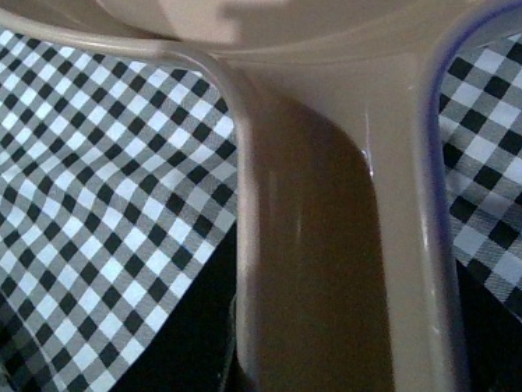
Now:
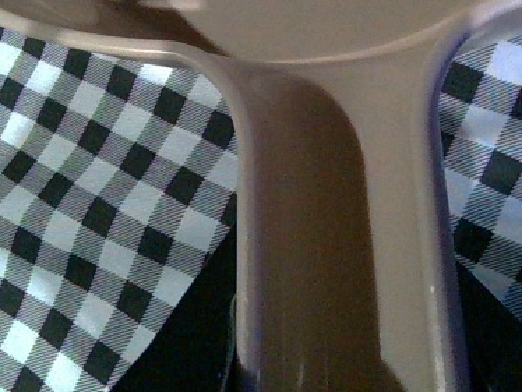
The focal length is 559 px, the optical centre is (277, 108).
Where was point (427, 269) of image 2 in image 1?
on the gripper
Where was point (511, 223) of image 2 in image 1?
out of view
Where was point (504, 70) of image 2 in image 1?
out of view
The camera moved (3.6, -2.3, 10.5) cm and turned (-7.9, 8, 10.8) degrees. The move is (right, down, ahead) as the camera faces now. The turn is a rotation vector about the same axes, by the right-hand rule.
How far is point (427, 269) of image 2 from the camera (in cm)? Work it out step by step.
Same point in image 1: it moves with the camera, so can't triangulate
Depth ≈ 7.2 cm
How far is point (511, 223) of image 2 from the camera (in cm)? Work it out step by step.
Same point in image 1: out of view, so can't triangulate
Depth ≈ 15.3 cm
